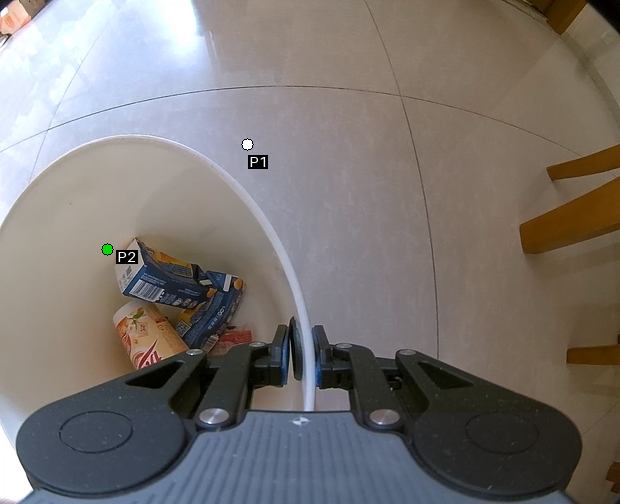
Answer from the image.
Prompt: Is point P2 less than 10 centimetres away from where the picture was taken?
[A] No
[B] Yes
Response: [A]

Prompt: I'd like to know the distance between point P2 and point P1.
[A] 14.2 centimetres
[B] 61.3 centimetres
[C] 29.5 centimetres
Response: [C]

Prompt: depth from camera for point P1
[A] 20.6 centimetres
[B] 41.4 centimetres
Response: [B]

